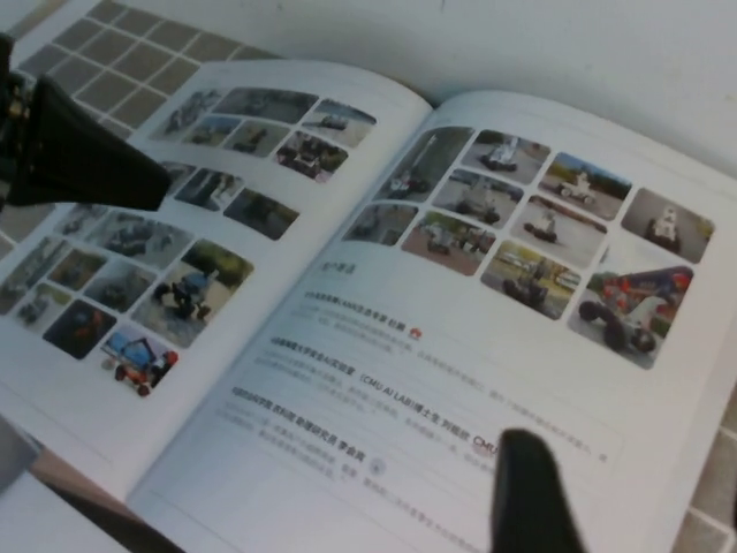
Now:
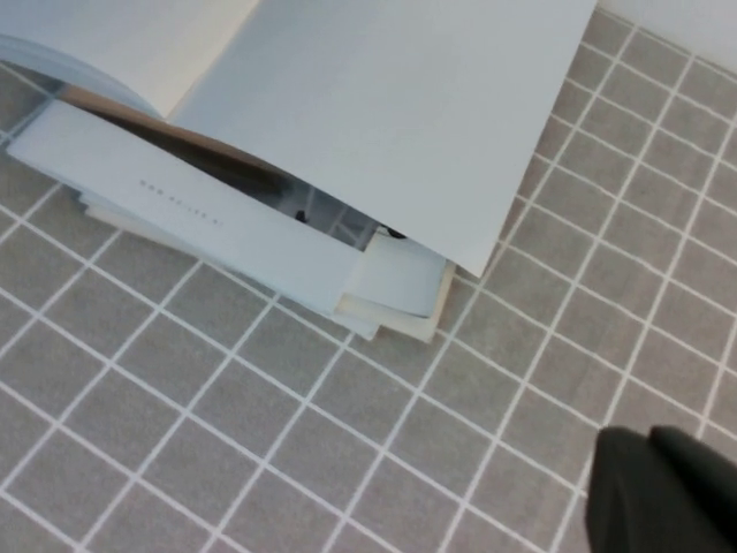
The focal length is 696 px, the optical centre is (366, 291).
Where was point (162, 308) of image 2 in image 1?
out of view
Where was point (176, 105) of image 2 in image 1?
[141, 478]
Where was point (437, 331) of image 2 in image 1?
out of view
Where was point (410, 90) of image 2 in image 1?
[456, 431]
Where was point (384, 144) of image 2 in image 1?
[408, 533]
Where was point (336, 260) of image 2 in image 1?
out of view
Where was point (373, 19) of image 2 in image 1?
[408, 320]
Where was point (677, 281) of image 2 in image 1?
out of view
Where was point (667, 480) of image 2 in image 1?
on the gripper
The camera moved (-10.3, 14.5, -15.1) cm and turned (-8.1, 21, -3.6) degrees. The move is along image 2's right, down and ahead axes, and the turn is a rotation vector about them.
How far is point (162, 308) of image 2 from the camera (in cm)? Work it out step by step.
Same point in image 1: out of view, so can't triangulate
Depth by eye ≈ 38.7 cm
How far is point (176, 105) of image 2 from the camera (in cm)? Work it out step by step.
Same point in image 1: (141, 478)
Lens distortion: small
Corrected for the turn = (141, 478) rotated by (8.1, -21, 3.6) degrees = (-194, 378)
Parallax in x = -194 - 176 = -370 px
Pixels from centre = -194 - 366 = -560 px
Depth = (focal length × move right - pixels from centre × move ahead) / parallax = (696 × (-10.3) - (-560) × (-15.1)) / (-370) = (-7168.8 - 8456) / (-370) = -15624.8 / (-370) = 42.2 cm
